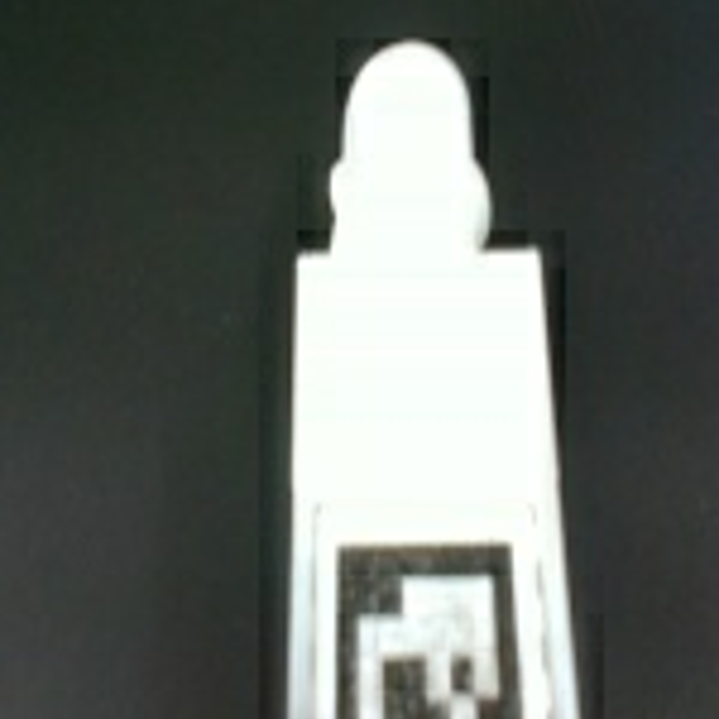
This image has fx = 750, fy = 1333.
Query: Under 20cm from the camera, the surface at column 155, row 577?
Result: yes
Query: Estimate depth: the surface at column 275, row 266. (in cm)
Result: 13.2cm
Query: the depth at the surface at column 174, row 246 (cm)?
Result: 13.4cm
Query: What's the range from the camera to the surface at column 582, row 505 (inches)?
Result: 4.6in
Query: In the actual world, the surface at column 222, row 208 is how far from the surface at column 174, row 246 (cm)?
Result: 0.9cm
